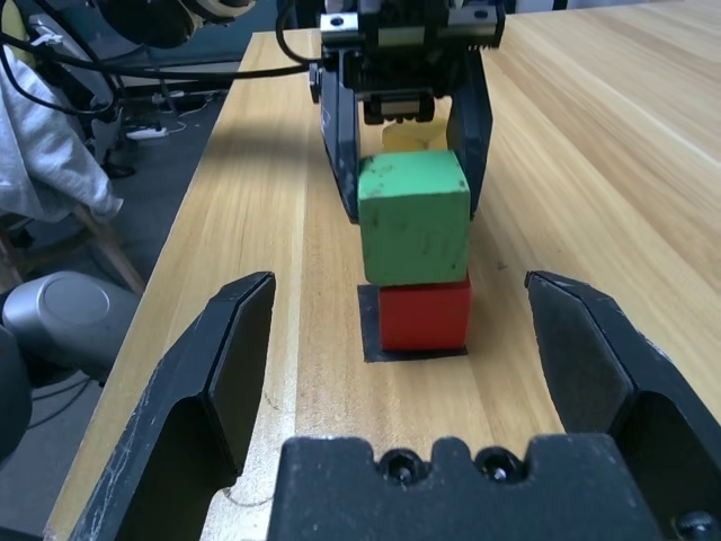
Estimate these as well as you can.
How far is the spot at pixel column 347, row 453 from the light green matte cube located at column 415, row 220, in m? They're about 0.112m apart.
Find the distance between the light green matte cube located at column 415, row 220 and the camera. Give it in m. 0.162m.
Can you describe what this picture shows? Seen past the camera's own black gripper fingers, another black robot gripper holds a green block right above a red block on a light wooden table.
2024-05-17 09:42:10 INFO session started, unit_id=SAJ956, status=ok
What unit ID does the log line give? SAJ956
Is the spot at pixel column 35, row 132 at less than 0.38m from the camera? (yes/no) no
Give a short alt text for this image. Robot gripper stacking colored blocks
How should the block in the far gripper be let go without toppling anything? Open the fingers slowly and evenly
